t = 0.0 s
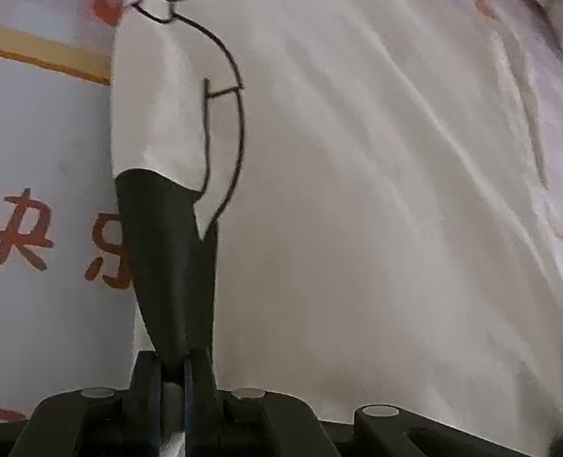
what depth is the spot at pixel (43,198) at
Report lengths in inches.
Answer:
7.0 inches
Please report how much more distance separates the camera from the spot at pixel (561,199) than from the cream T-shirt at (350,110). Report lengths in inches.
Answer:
6.4 inches
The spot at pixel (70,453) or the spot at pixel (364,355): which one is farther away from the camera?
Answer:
the spot at pixel (364,355)
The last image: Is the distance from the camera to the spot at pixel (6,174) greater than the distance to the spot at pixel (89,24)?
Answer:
no
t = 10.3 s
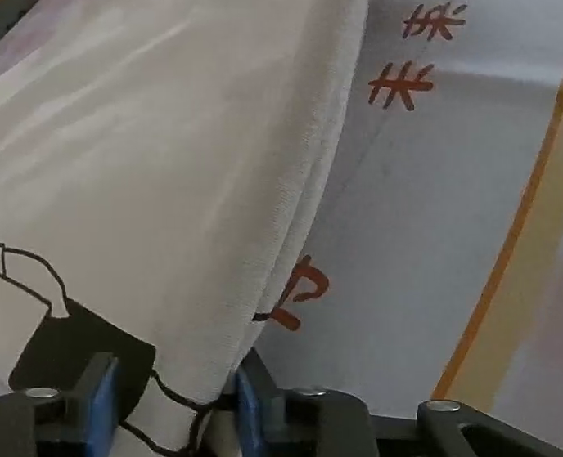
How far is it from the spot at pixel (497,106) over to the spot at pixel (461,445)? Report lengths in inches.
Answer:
5.2 inches
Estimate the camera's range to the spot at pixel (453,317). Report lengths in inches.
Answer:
6.0 inches
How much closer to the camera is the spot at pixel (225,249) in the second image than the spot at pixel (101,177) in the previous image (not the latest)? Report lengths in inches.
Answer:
1.8 inches
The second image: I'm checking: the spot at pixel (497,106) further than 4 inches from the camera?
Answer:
yes
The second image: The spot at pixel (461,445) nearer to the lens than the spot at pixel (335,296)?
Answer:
yes
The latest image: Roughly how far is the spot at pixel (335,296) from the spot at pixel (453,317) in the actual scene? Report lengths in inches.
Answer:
1.4 inches
